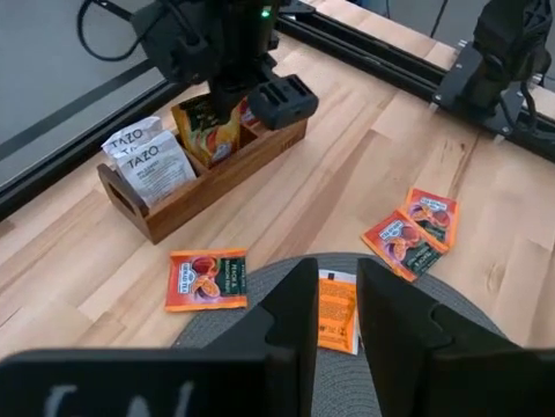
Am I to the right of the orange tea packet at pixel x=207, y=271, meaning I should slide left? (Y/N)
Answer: Y
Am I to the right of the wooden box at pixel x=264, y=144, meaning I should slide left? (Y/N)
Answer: Y
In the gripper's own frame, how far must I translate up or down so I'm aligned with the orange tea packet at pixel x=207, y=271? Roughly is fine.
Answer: down 13cm
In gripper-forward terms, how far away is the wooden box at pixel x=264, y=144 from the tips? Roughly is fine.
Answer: ~34cm
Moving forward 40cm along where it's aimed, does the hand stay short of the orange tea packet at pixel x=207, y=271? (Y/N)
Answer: N
